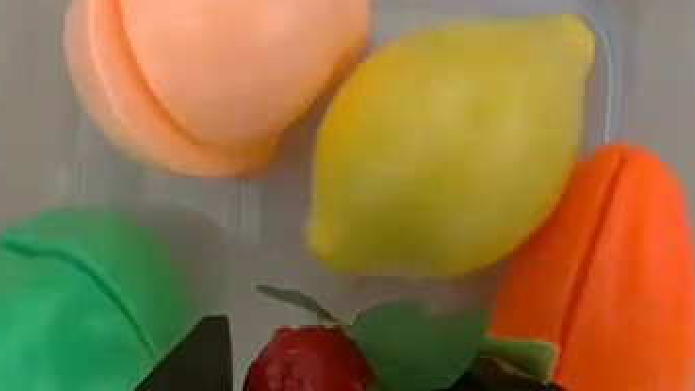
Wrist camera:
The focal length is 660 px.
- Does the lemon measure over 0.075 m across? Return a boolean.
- False
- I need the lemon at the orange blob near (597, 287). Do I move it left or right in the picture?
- Right
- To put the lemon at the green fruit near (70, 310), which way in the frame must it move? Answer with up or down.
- Down
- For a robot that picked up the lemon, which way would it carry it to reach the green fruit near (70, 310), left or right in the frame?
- Left
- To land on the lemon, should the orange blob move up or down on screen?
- Up
